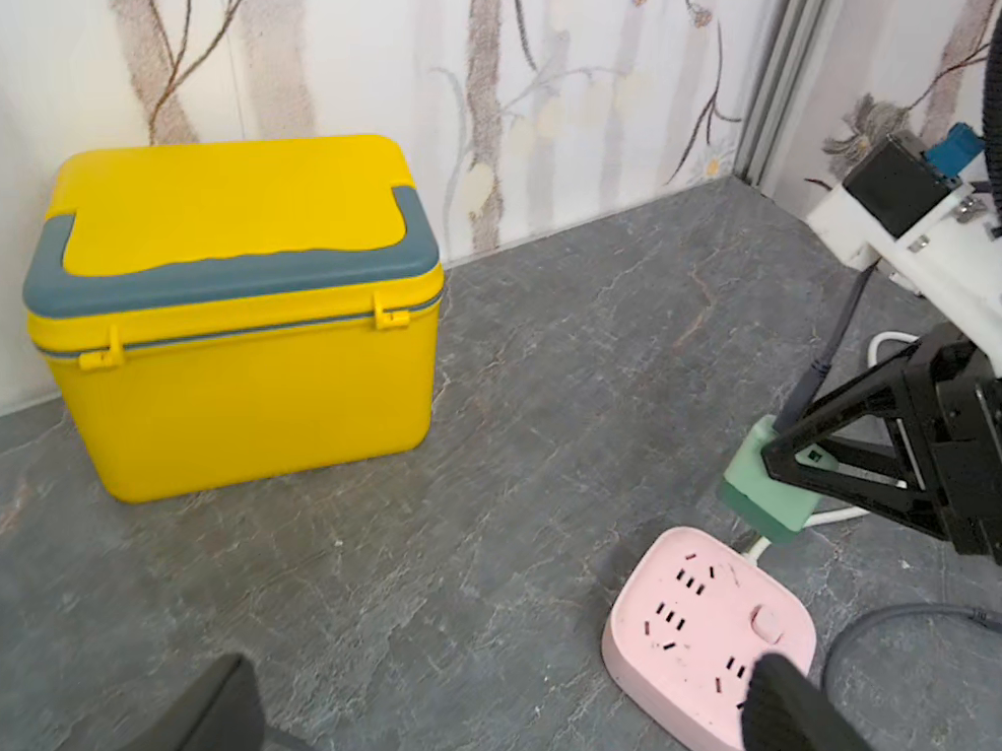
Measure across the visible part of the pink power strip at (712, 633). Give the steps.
Actual span: about 10.3 cm
Endpoints: (656, 722), (756, 565)
Span in pixels = sqrt((756 - 656)^2 + (722 - 565)^2) = 186 px
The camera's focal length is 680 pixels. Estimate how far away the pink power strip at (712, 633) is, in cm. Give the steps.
Distance = focal length * actual span / span in pixels = 680 * 10.3 / 186 = 37.7 cm
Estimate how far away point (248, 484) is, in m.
0.436
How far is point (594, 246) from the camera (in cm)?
68.0
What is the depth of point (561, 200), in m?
0.729
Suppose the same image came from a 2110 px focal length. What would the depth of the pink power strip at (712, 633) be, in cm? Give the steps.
Distance = focal length * actual span / span in pixels = 2110 * 10.3 / 186 = 116.8 cm
